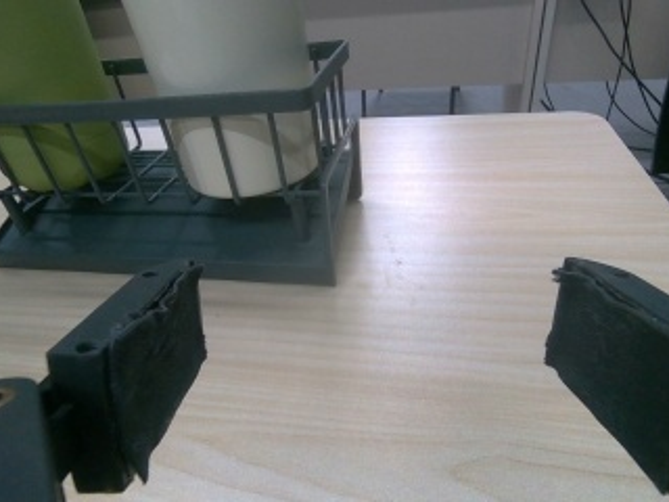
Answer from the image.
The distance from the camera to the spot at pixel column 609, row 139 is thirty-six centimetres.
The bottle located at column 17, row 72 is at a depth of twenty-three centimetres.
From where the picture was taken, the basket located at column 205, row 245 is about twenty-six centimetres away.
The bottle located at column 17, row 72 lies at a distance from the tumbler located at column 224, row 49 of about twelve centimetres.
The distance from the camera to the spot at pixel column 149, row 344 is seven centimetres.
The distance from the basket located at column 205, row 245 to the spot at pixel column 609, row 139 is thirty-two centimetres.
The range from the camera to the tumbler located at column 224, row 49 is nineteen centimetres.
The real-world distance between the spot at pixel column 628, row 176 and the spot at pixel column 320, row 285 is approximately twenty-three centimetres.
